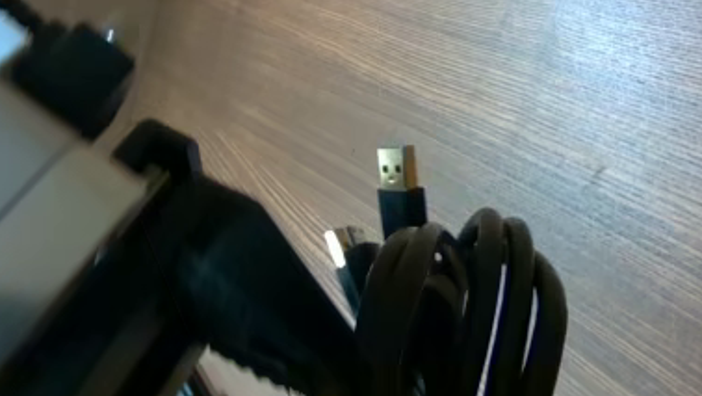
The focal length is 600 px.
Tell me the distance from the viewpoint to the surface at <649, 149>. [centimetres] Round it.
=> 29 centimetres.
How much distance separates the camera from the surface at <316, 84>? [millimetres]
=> The surface at <316, 84> sits about 524 millimetres away.
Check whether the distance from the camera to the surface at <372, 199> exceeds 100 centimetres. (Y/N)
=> N.
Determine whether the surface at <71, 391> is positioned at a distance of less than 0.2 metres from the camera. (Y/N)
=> Y.
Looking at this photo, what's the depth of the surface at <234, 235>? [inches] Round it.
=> Its depth is about 5 inches.
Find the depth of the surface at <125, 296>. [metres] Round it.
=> Roughly 0.12 metres from the viewpoint.
